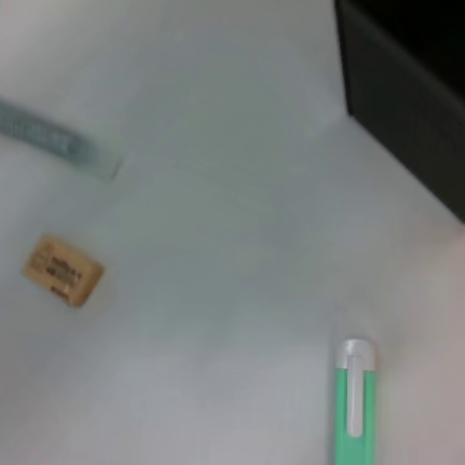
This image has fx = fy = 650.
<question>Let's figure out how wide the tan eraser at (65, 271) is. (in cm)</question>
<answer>2.2 centimeters.</answer>
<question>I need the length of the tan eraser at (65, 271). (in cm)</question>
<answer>3.3 centimeters.</answer>
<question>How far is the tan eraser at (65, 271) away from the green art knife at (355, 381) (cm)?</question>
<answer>13.4 centimeters.</answer>
